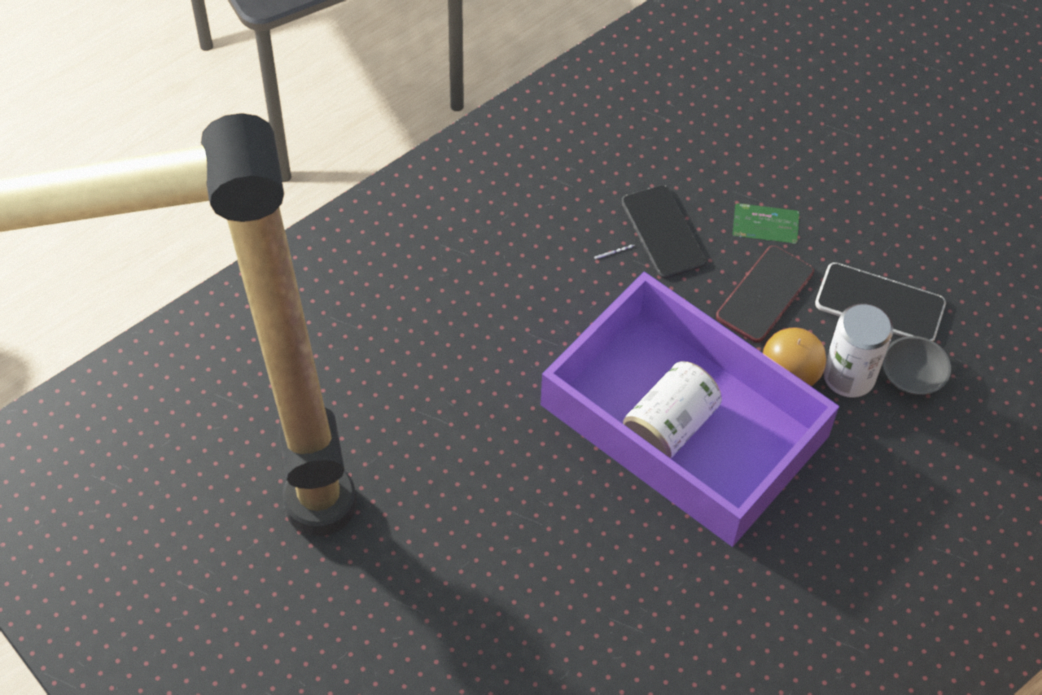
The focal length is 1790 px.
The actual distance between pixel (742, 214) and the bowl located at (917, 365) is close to 1.0 feet.
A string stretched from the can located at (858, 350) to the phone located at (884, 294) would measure 0.6 feet.
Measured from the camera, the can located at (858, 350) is 7.1 feet away.
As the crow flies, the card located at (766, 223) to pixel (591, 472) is 1.5 feet.
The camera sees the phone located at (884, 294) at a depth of 7.6 feet.
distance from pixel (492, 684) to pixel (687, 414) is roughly 1.3 feet
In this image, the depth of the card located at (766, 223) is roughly 7.9 feet.
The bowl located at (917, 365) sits 7.5 feet from the camera.
